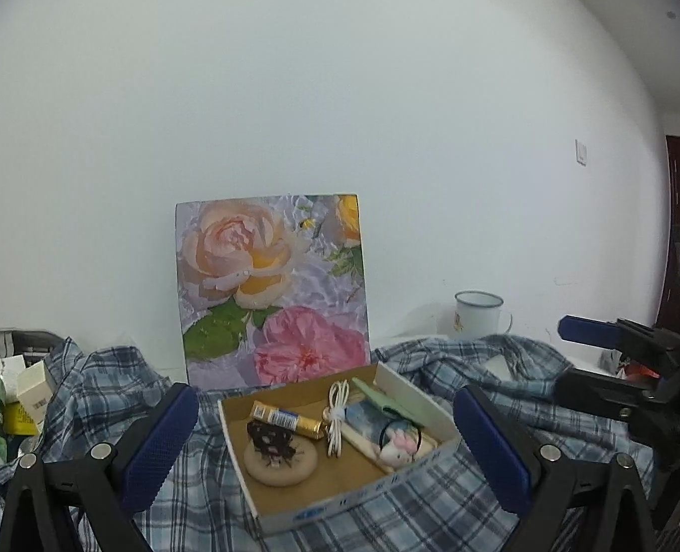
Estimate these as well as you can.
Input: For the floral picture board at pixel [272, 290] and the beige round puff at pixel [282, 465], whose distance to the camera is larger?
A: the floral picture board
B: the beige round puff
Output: A
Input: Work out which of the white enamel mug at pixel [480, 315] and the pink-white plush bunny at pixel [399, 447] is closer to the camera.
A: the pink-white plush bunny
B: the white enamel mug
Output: A
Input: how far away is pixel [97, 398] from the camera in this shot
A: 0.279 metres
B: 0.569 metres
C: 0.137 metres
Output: A
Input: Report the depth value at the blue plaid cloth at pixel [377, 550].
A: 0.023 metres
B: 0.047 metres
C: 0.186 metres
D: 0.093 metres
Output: C
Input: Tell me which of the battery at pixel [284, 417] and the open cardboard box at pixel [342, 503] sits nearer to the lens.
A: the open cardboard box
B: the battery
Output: A
